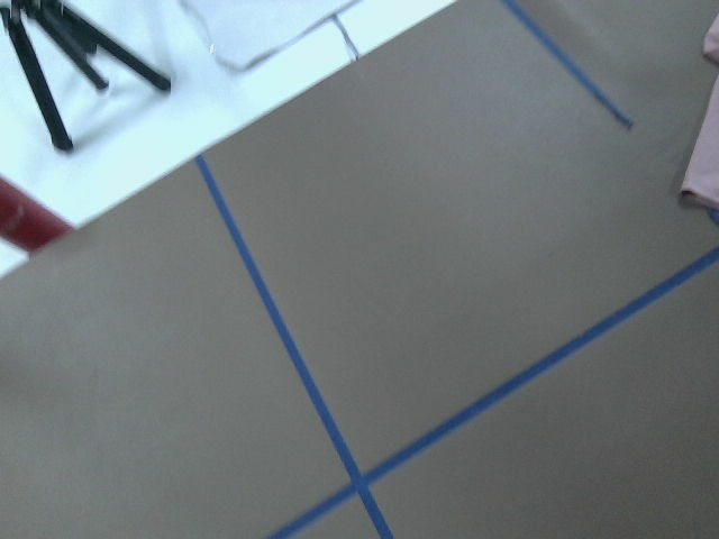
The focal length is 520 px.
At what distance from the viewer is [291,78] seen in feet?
2.530

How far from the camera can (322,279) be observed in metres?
0.532

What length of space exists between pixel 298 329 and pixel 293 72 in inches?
17.23

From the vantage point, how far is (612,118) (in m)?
0.536

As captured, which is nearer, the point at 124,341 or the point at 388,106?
the point at 124,341

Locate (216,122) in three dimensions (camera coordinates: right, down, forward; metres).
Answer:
(-0.211, -0.219, 0.766)

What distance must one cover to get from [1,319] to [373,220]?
432 mm

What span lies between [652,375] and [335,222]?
0.327 m

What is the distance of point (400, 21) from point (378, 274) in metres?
0.451

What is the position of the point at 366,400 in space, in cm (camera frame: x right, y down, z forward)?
(0.6, 11.7, 48.0)

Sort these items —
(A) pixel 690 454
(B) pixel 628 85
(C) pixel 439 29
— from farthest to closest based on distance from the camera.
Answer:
(C) pixel 439 29 → (B) pixel 628 85 → (A) pixel 690 454

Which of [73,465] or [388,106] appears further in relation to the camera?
[388,106]

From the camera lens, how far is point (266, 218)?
1.873 feet

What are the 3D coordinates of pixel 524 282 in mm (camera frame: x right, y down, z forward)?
(154, 9, 492)

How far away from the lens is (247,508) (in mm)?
465

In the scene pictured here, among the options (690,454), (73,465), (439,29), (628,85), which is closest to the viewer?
(690,454)

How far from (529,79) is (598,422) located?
36.4 centimetres

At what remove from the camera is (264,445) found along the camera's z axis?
0.482 meters

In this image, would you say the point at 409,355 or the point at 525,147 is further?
the point at 525,147

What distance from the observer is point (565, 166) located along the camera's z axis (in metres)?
0.527

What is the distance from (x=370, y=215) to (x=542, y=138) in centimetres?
19.5

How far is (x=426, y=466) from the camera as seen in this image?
1.478 feet

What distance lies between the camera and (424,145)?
567 mm
